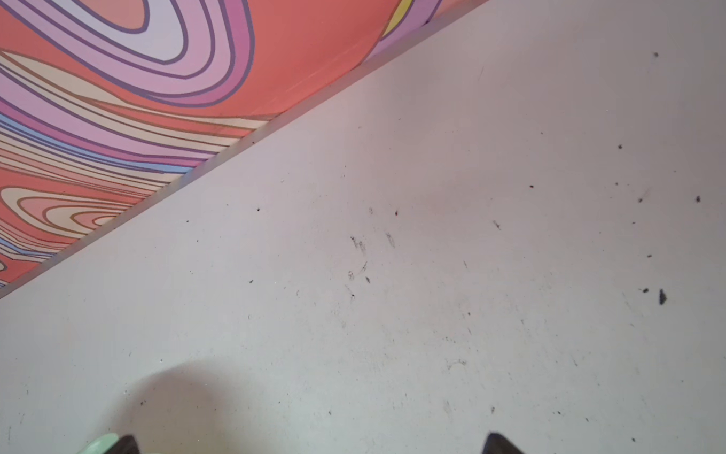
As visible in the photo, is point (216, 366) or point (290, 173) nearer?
point (216, 366)

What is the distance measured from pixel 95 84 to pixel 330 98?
0.777 ft

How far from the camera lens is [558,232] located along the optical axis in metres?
0.251

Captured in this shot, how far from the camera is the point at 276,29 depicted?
1.115 feet

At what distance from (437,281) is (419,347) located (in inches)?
1.78

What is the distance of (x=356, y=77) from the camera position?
1.265 feet

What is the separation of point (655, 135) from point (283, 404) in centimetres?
30.0

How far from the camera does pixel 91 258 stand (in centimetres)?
43.0

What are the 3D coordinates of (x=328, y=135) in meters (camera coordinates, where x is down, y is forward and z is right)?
(-0.082, 0.352, -0.037)

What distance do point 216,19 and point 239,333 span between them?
267 mm

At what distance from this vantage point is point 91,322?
38.7 centimetres

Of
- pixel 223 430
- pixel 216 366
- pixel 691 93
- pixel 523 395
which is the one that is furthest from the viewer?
pixel 216 366

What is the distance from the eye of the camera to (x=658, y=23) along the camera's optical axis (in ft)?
0.916

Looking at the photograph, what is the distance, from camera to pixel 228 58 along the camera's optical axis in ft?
1.140

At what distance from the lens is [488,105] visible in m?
0.303

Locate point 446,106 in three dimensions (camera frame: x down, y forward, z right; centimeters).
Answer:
(-9.2, 31.6, 6.4)

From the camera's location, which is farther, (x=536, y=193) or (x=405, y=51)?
(x=405, y=51)

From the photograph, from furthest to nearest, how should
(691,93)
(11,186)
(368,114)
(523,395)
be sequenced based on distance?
(11,186) > (368,114) > (691,93) > (523,395)

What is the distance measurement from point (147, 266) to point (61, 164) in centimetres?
15.8

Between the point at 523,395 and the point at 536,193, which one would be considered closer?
the point at 523,395

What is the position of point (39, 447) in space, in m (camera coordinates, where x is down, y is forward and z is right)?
(0.238, 0.345, -0.371)

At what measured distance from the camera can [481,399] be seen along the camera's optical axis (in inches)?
9.06

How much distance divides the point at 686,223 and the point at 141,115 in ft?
1.493
